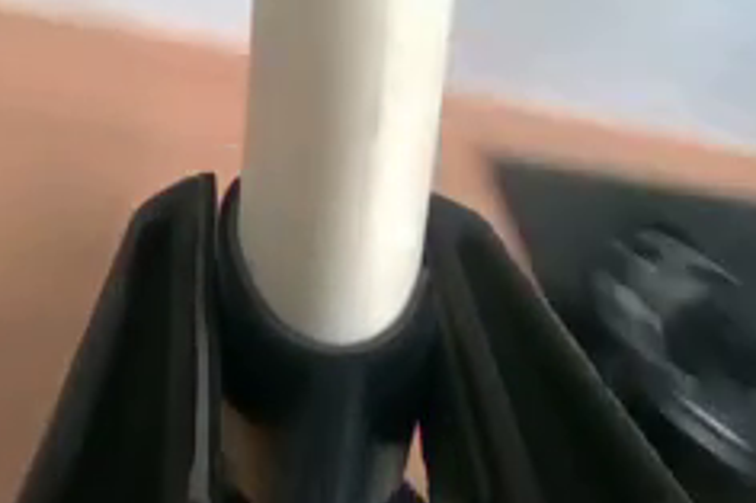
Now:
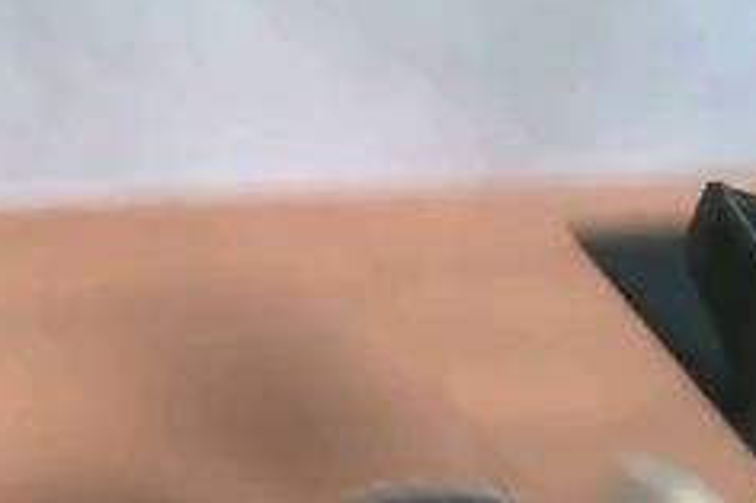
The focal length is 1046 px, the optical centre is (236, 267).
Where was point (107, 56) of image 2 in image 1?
out of view
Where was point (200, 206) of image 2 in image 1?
[137, 39]
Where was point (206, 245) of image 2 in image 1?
[134, 80]
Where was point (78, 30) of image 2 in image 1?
out of view
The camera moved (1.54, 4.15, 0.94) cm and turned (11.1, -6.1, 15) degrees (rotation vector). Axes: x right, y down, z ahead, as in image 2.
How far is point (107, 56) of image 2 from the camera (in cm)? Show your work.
In image 1: out of view, so can't triangulate
Depth by eye ≈ 70.7 cm
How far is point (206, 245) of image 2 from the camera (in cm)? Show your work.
In image 1: (134, 80)
Lens distortion: small
With the camera's turn undone = (134, 80) rotated by (-11.1, 6.1, -15) degrees = (228, 301)
Parallax in y = 301 − 245 = 56 px
Pixels from centre = 301 − 267 = 34 px
Depth = (focal length × move down − pixels from centre × move ahead) ÷ parallax = (1046 × 4.15 − 34 × 0.94) ÷ 56 = (4340.9 − 31.96) ÷ 56 = 4308.94 ÷ 56 = 76.9 cm
